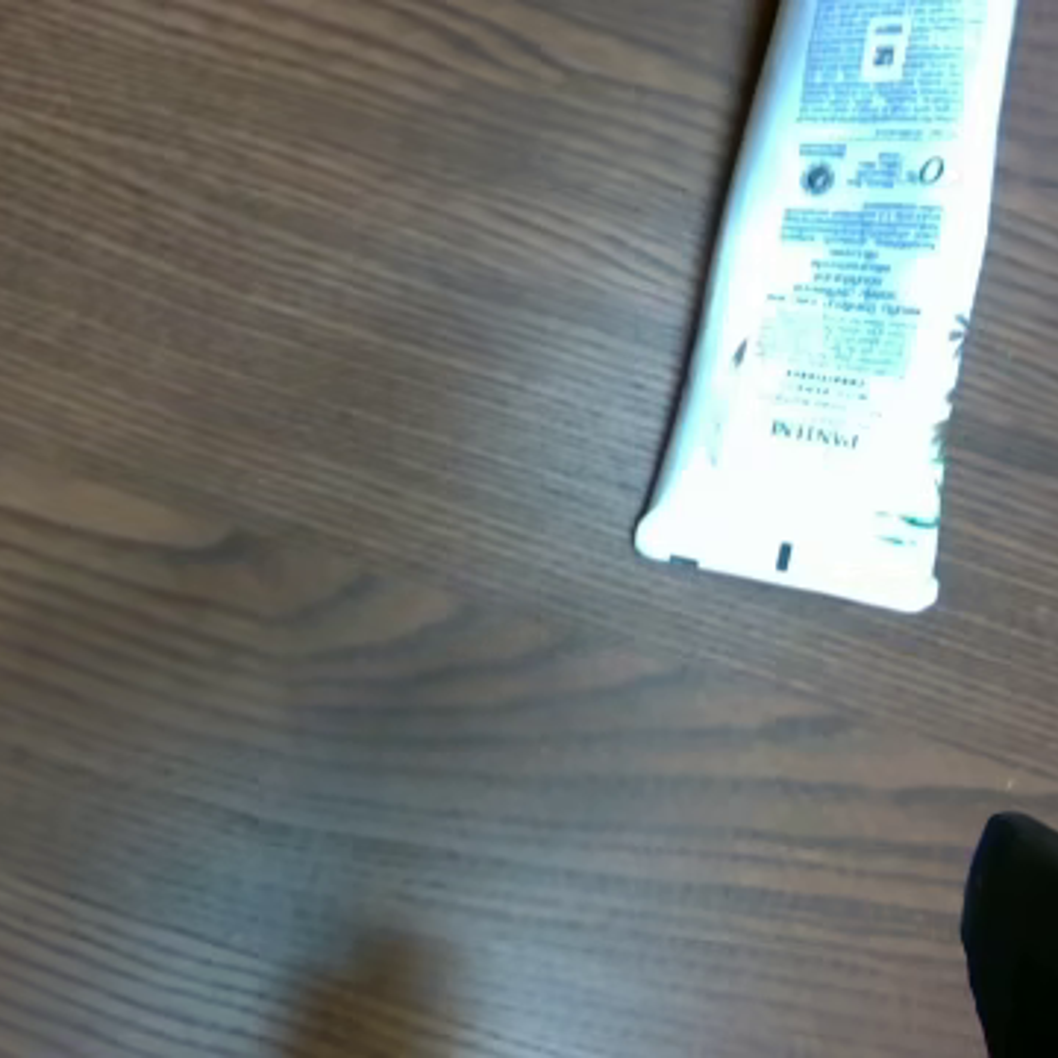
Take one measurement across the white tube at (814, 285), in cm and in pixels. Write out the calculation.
True size ≈ 6.2 cm
Edges: (712, 271), (971, 307)
Size in pixels = √((971 - 712)² + (307 - 271)²) = 261 px
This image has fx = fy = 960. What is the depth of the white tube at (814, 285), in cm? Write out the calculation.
Depth = focal length · true size / size in pixels = 960 · 6.2 / 261 = 22.8 cm
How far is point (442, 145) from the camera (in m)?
0.26
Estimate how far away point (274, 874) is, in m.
0.28
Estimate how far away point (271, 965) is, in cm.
28.0
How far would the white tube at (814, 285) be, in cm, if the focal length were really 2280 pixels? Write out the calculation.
Depth = focal length · true size / size in pixels = 2280 · 6.2 / 261 = 54.2 cm
